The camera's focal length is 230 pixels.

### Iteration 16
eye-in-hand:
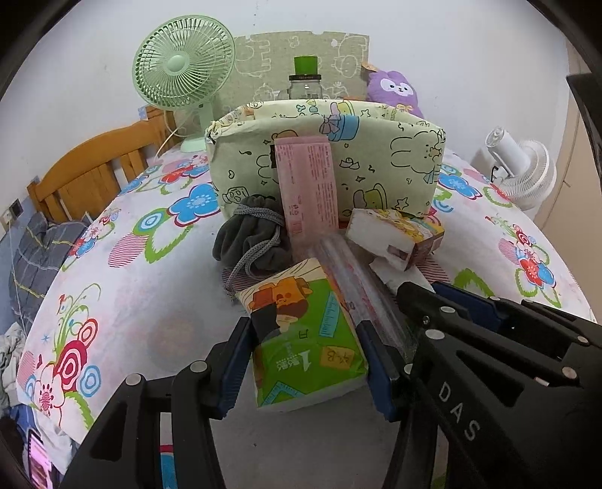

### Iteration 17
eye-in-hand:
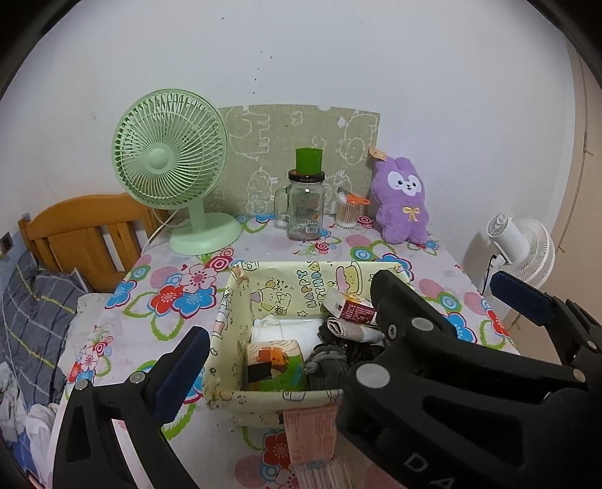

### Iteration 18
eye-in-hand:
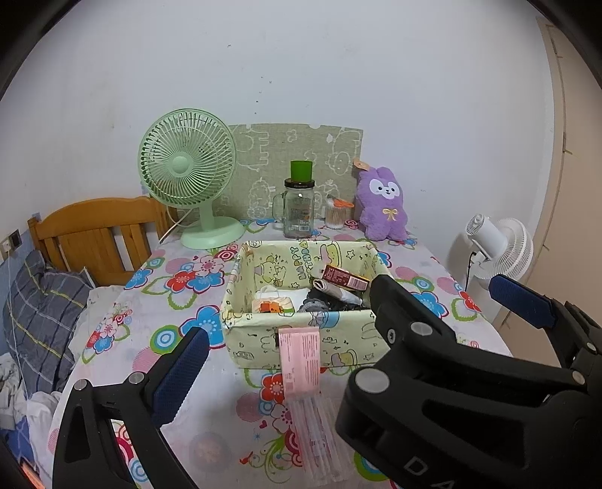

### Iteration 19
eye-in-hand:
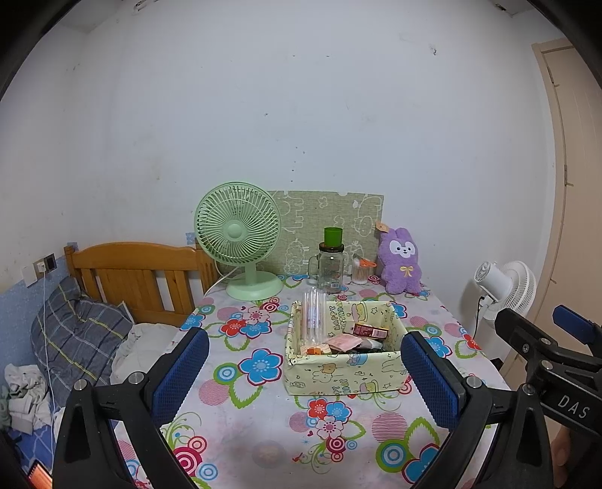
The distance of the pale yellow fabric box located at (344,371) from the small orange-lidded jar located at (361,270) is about 44.6 centimeters.
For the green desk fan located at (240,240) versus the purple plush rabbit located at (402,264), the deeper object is the purple plush rabbit.
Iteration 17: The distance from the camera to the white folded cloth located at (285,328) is 26.2 centimeters.
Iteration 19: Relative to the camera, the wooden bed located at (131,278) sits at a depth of 79.0 centimeters.
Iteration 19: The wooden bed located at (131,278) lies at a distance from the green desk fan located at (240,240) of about 65.0 centimeters.
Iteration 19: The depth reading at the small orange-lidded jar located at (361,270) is 71.7 centimeters.
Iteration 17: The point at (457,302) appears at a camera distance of 34.3 centimeters.
